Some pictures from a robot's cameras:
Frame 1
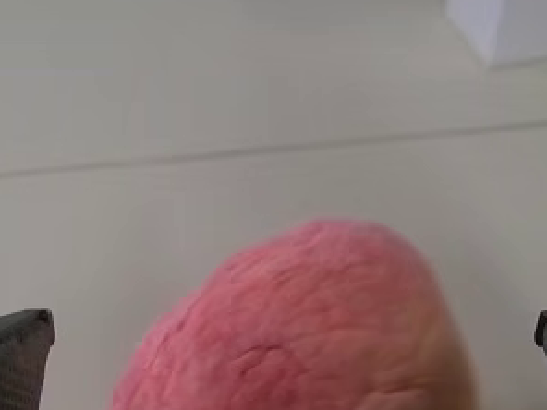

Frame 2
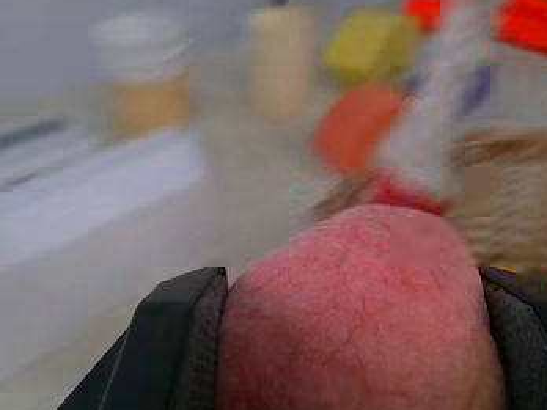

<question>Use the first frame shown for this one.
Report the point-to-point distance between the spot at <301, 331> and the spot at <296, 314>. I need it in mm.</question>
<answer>~3mm</answer>
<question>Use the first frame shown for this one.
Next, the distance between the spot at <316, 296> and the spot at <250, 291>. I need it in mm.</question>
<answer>~11mm</answer>
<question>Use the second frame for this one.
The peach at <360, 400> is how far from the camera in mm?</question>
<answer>~74mm</answer>
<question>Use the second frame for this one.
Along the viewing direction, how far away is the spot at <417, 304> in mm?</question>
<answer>~82mm</answer>
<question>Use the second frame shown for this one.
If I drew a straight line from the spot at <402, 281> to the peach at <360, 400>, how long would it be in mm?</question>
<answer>~19mm</answer>
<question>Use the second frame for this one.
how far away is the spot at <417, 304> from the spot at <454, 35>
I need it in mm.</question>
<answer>~96mm</answer>
